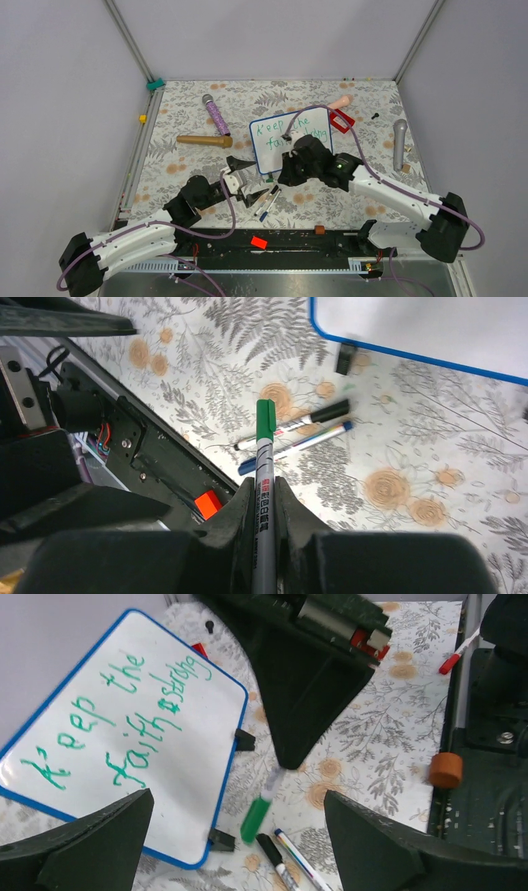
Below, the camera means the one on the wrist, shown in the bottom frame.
Tell me the along-axis distance from the gripper's tips to the whiteboard located at column 183, row 791. Answer: 10.3 centimeters
Is the whiteboard located at column 183, row 791 rightward of where the gripper currently is? True or false? Answer: false
